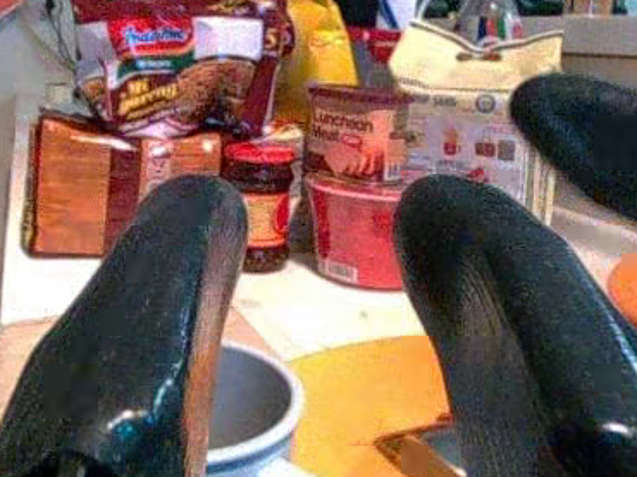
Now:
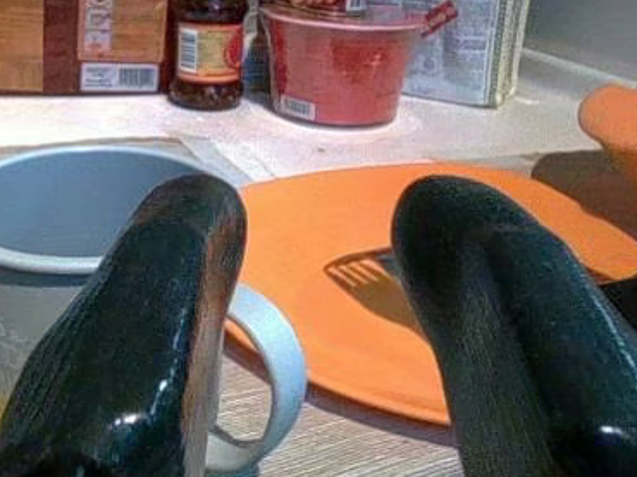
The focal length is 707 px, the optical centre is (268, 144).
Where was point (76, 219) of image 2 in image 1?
hidden
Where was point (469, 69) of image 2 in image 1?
hidden
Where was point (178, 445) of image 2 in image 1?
on the gripper
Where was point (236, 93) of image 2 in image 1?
[282, 256]
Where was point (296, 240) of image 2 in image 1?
[346, 413]
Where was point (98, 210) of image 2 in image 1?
hidden
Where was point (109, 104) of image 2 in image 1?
hidden
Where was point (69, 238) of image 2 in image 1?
hidden
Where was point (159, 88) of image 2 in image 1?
hidden
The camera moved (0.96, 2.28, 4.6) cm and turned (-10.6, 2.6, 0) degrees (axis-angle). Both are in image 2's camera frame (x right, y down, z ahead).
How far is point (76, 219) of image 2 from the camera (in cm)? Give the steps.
Match in image 1: hidden, so can't triangulate
Depth by eye ≈ 23.5 cm
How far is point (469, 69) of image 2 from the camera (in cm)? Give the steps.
Match in image 1: hidden, so can't triangulate
Depth by eye ≈ 58.7 cm
